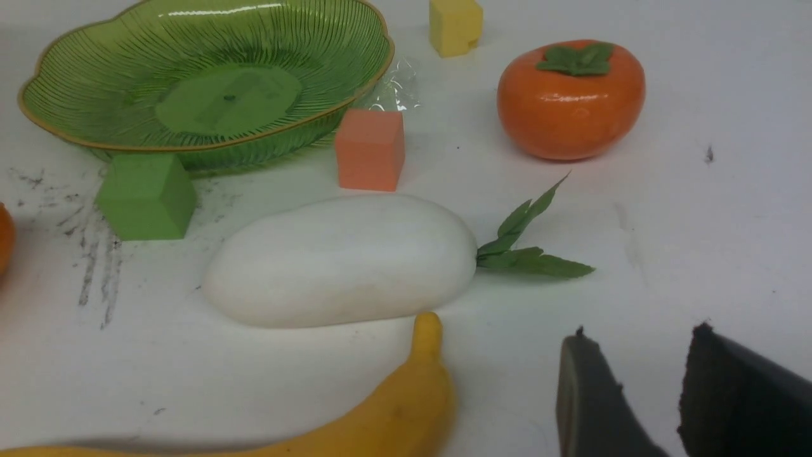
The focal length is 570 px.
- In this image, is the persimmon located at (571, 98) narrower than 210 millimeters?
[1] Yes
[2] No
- [1]
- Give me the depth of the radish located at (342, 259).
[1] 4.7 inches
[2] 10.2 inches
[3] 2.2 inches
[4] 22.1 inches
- [2]
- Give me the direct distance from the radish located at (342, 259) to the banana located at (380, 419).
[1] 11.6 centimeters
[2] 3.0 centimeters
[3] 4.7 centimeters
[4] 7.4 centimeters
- [4]
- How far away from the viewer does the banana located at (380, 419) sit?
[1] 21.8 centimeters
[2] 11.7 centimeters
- [1]
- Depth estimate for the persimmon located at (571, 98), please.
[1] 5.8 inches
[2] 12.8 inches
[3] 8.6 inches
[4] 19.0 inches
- [2]
